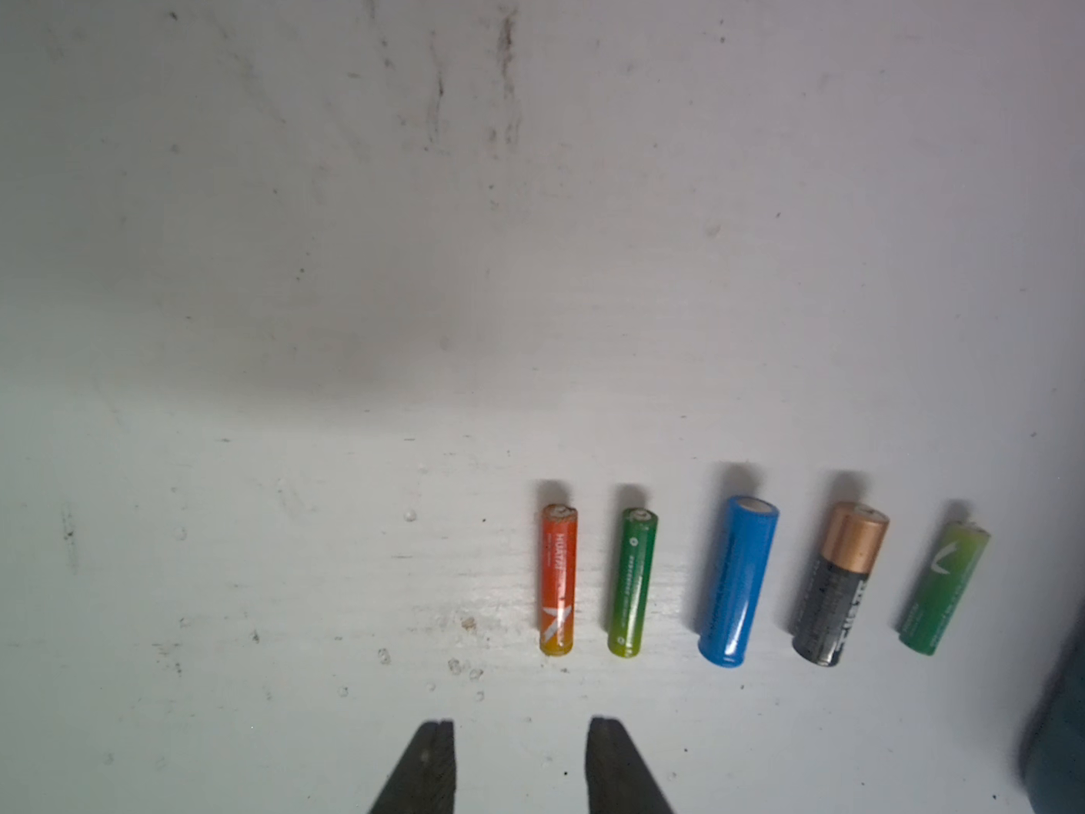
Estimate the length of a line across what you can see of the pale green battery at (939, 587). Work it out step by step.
Real span ~ 4.3 cm
Edge pixels: (911, 647), (972, 522)
Span in pixels = sqrt((972 - 911)**2 + (647 - 522)**2) = 139 px
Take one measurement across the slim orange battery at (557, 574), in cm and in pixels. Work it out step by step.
Real span ~ 4.4 cm
Edge pixels: (555, 655), (559, 504)
Span in pixels = sqrt((559 - 555)**2 + (655 - 504)**2) = 151 px
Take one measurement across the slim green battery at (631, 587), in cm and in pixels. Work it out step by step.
Real span ~ 4.4 cm
Edge pixels: (623, 657), (641, 508)
Span in pixels = sqrt((641 - 623)**2 + (657 - 508)**2) = 150 px
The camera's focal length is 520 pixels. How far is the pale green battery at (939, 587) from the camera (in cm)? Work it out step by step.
Depth = focal length * real span / span in pixels = 520 * 4.3 / 139 = 16.1 cm
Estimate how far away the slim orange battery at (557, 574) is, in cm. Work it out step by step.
Depth = focal length * real span / span in pixels = 520 * 4.4 / 151 = 15.2 cm
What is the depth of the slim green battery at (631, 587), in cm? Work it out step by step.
Depth = focal length * real span / span in pixels = 520 * 4.4 / 150 = 15.3 cm
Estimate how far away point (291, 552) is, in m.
0.144
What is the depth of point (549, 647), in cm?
15.3
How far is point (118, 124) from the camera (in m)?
0.111
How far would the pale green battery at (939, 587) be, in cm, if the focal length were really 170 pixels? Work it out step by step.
Depth = focal length * real span / span in pixels = 170 * 4.3 / 139 = 5.3 cm
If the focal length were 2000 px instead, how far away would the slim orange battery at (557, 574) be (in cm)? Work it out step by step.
Depth = focal length * real span / span in pixels = 2000 * 4.4 / 151 = 58.3 cm
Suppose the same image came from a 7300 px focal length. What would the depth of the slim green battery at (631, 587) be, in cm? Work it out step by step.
Depth = focal length * real span / span in pixels = 7300 * 4.4 / 150 = 214.1 cm
